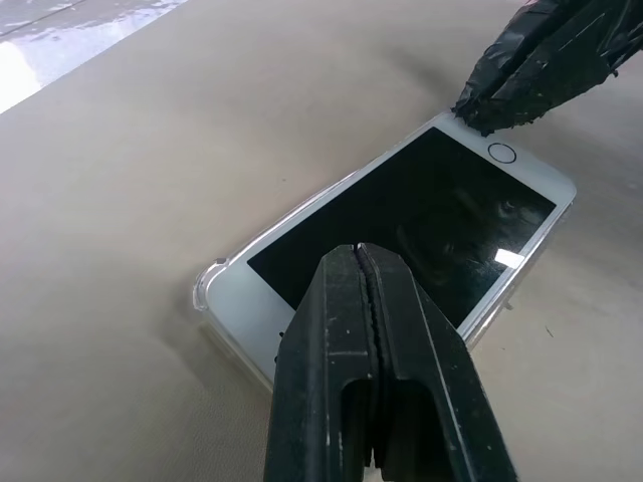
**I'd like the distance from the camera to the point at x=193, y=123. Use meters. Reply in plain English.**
Relative to the camera, the point at x=193, y=123 sits at a depth of 0.141 m.

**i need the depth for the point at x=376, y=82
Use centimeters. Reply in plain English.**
The point at x=376, y=82 is at a depth of 16.9 cm.

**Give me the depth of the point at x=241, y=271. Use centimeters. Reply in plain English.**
From the viewpoint of this photo, the point at x=241, y=271 is 10.1 cm away.

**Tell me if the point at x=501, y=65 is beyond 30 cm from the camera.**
No.

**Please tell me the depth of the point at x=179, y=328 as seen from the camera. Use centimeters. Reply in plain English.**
The estimated depth of the point at x=179, y=328 from the camera is 10.2 cm.

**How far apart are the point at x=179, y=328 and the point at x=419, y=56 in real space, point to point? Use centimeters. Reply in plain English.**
The direct distance between the point at x=179, y=328 and the point at x=419, y=56 works out to 15.9 cm.

